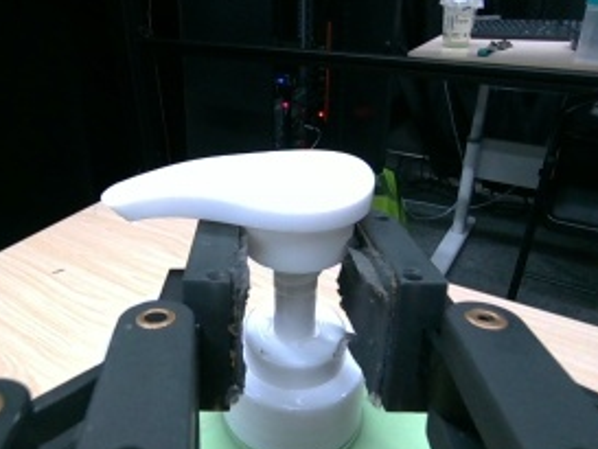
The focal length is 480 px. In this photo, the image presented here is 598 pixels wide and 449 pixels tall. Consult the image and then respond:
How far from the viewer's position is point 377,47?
163.2cm

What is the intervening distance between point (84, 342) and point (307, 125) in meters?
1.789

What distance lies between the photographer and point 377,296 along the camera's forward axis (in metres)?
0.084

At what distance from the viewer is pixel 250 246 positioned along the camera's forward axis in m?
0.099

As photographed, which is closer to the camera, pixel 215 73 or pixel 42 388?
pixel 42 388

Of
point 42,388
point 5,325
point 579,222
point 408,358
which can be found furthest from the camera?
point 579,222

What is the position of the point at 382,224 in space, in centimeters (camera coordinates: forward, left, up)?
(10.1, -1.7, 0.0)

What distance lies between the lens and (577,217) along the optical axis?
1161 mm

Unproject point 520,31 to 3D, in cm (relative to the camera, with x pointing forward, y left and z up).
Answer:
(136.9, -61.1, 53.7)

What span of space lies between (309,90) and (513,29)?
3.063 ft

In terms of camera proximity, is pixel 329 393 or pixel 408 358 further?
pixel 329 393

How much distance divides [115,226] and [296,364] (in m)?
0.618

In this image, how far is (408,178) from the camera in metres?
2.266

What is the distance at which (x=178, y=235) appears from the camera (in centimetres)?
65.1

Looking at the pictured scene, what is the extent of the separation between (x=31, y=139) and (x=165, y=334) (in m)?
1.499

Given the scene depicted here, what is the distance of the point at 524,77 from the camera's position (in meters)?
0.999

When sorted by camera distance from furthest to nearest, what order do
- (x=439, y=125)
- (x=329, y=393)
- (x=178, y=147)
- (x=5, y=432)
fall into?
1. (x=439, y=125)
2. (x=178, y=147)
3. (x=329, y=393)
4. (x=5, y=432)

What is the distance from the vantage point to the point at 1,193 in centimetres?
128.1

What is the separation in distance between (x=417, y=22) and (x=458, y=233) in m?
0.853

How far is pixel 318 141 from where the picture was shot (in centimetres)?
221.5

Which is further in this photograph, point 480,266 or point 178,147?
point 178,147

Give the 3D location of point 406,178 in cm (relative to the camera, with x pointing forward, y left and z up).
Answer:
(227.2, -49.3, 21.5)

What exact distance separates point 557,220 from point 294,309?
3.995 ft
